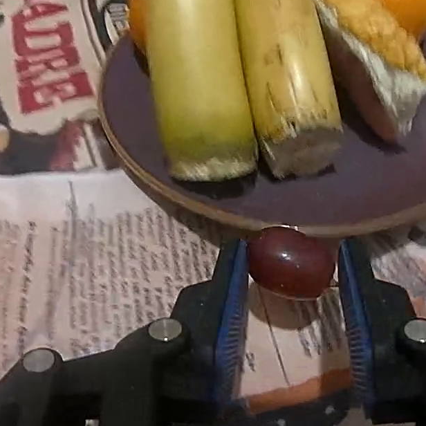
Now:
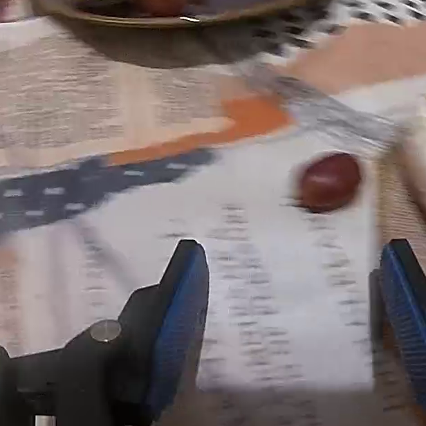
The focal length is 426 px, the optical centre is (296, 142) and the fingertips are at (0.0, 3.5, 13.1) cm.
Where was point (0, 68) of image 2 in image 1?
[79, 257]
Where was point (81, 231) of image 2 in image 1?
out of view
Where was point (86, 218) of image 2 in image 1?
out of view
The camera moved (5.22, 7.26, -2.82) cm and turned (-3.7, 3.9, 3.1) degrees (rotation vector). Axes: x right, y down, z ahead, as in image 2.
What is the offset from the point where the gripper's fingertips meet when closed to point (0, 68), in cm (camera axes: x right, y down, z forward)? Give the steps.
Match in image 1: (79, 257)
Lens distortion: too large to triangulate
Estimated depth ≈ 16.6 cm
Right of the camera ≈ -14.2 cm
Down from the camera ≈ -3.6 cm
Offset = (right, down, depth) − fingertips = (-14.2, -3.6, 16.6) − (0.0, 3.5, 13.1) = (-14.2, -7.1, 3.5) cm
If I closed now, would that point be between the fingertips? no
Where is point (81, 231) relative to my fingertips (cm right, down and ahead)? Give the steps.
Match in image 1: out of view, so can't triangulate
Estimated depth ≈ 13.2 cm
Right of the camera ≈ -7.5 cm
Down from the camera ≈ 3.1 cm
Offset = (right, down, depth) − fingertips = (-7.5, 3.1, 13.2) − (0.0, 3.5, 13.1) = (-7.5, -0.4, 0.1) cm
If I closed now, would that point be between the fingertips? no
